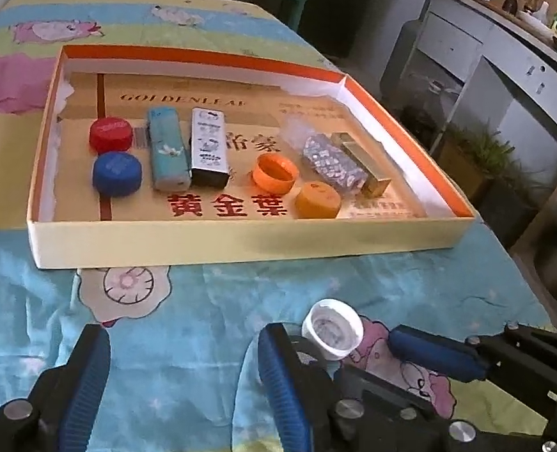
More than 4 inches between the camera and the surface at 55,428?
No

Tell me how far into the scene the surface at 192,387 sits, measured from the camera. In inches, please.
6.1 inches or so.

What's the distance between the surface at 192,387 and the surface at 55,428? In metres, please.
That's roughly 0.097 metres.

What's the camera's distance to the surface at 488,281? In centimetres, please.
I'd say 28.9 centimetres.

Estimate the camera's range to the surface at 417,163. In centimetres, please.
The surface at 417,163 sits about 33.5 centimetres away.

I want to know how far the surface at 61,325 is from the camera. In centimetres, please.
The depth is 14.9 centimetres.

